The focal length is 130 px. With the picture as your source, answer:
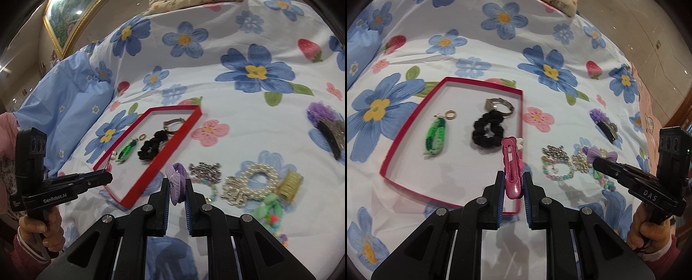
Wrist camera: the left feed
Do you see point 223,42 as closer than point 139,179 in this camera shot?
No

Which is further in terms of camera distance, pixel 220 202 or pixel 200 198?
pixel 220 202

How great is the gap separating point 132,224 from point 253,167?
0.18 meters

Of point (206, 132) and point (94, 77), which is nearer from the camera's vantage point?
point (206, 132)

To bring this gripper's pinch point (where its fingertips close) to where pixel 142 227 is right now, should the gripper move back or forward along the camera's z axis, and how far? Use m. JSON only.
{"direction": "back", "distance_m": 0.071}

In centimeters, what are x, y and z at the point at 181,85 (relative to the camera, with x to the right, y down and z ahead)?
(2.3, -23.4, 45.7)

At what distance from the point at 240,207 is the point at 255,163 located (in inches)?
2.72

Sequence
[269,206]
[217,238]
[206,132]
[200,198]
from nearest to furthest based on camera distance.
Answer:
[217,238], [200,198], [269,206], [206,132]

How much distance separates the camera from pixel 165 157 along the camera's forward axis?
26.3 centimetres

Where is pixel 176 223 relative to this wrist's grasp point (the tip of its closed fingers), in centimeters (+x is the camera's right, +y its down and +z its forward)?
(0.1, 7.2, 3.8)

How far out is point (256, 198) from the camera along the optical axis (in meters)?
0.14

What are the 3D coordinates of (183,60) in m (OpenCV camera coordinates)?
(0.032, -0.350, 0.452)

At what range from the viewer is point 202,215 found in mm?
72

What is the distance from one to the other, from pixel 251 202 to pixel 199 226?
0.12 metres

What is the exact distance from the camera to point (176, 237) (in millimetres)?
152

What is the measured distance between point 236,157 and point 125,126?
389mm

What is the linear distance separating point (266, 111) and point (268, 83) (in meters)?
0.14

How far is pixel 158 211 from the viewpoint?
7.6 cm

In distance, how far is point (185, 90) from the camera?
1.422 ft

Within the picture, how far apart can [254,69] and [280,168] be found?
0.36 meters

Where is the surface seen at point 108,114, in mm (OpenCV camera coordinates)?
(-345, -173, 616)

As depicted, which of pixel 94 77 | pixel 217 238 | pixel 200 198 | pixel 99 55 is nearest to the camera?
pixel 217 238

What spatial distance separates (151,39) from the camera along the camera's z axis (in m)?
0.42

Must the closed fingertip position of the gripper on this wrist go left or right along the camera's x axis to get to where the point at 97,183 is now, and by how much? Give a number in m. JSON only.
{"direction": "left", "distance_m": 0.116}

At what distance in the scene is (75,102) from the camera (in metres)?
0.63

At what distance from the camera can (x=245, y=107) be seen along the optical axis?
26.8 cm

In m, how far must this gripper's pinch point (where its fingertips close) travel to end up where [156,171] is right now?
0.13
